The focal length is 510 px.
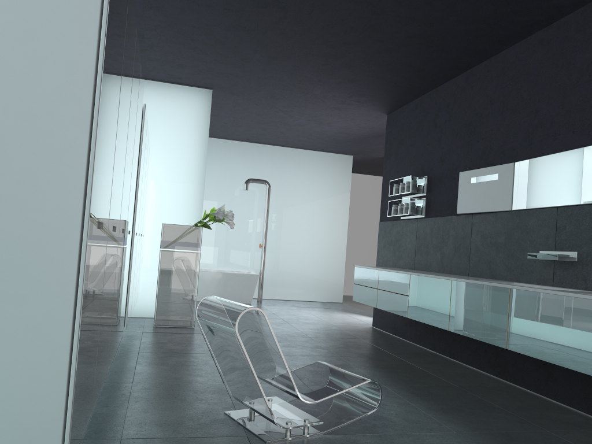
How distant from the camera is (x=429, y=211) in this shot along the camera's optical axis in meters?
7.46

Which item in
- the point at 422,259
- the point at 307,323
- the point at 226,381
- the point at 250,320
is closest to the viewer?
the point at 250,320

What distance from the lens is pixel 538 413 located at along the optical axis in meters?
4.42

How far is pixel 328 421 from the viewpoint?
12.1 feet

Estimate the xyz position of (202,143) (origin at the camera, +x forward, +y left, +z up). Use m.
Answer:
(8.36, 1.52, 1.46)

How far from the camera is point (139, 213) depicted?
5.67m

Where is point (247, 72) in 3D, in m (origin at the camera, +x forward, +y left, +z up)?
(7.50, 0.72, 2.35)

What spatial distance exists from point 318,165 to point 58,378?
1137 cm

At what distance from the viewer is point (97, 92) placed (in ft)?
6.12

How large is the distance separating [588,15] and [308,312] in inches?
283

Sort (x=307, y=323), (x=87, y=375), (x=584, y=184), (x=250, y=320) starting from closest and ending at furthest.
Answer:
(x=87, y=375), (x=250, y=320), (x=584, y=184), (x=307, y=323)

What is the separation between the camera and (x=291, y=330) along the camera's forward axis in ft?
26.0

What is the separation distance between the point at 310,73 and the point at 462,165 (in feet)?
8.18

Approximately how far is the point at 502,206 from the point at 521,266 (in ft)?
2.44

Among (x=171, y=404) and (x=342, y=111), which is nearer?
(x=171, y=404)

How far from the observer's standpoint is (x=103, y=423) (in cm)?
342

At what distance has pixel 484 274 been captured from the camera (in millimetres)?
6048

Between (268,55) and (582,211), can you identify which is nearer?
(582,211)

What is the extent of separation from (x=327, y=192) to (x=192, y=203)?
17.3 feet

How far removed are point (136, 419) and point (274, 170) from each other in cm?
950

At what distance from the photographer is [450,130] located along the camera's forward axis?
708 cm

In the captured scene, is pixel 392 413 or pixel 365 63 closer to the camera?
pixel 392 413

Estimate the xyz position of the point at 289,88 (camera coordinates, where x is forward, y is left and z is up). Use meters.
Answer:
(8.08, 0.10, 2.29)
